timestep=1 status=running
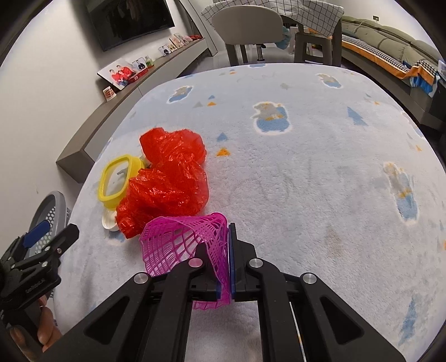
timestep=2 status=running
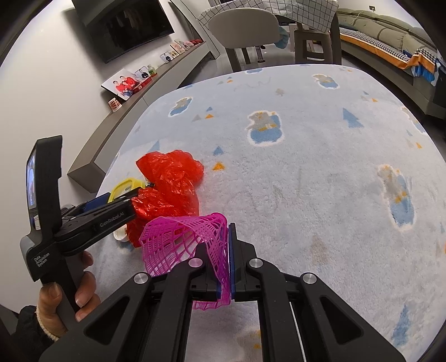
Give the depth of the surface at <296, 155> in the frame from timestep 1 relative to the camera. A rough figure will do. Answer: 182 millimeters
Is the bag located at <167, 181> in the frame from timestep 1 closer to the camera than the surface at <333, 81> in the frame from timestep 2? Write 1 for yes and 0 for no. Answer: 1
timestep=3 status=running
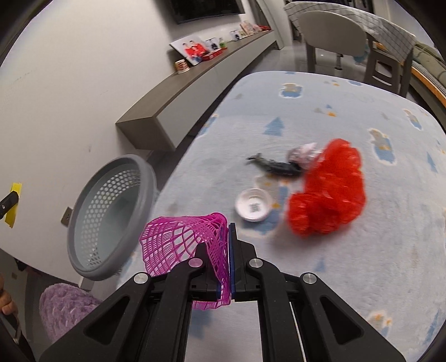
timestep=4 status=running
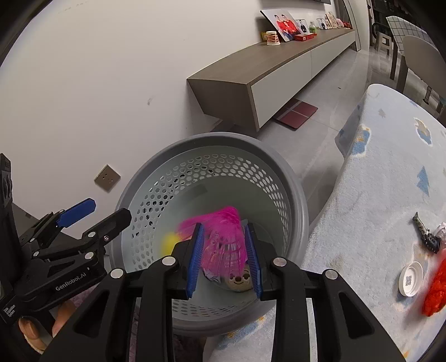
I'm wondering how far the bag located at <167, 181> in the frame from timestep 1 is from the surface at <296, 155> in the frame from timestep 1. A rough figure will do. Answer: 142 millimeters
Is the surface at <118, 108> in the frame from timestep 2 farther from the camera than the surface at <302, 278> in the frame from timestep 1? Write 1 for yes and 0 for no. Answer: 1
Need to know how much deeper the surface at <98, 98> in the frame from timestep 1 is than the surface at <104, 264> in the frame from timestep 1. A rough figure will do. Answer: 635 millimeters
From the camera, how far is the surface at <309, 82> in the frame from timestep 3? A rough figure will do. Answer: 338 millimeters
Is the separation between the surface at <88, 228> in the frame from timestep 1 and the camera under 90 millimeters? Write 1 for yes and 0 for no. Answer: 0
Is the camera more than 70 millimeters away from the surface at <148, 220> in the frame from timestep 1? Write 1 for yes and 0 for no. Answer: 1
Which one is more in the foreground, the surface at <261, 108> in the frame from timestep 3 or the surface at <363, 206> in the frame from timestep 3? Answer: the surface at <363, 206> in the frame from timestep 3
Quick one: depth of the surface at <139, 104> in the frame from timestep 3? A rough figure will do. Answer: 732 millimeters
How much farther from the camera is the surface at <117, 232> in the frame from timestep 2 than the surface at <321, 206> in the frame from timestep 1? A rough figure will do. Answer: 67 millimeters
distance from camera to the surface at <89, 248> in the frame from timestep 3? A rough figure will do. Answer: 297 millimeters
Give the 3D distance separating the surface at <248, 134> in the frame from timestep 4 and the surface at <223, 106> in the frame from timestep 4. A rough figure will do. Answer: 292 millimeters
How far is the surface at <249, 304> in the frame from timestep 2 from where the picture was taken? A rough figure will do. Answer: 127 millimeters
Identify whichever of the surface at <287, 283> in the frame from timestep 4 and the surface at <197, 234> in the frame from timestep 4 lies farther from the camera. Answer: the surface at <197, 234> in the frame from timestep 4
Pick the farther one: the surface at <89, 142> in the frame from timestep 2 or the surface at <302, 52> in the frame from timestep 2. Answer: the surface at <302, 52> in the frame from timestep 2
